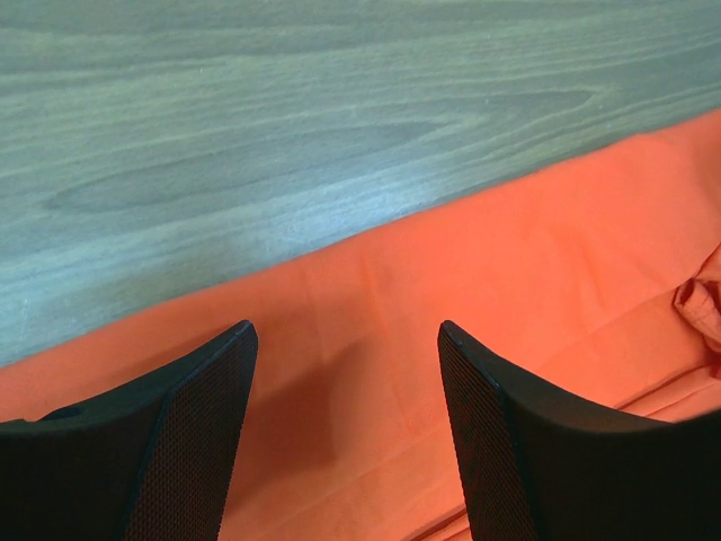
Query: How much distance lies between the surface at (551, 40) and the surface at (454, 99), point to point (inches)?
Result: 3.0
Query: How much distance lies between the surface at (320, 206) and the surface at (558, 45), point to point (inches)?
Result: 6.4
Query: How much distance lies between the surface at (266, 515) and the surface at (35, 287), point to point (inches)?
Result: 4.5
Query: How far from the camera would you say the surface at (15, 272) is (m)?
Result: 0.140
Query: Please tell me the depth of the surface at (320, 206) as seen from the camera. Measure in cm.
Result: 17.9
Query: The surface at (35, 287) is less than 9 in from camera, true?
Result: yes
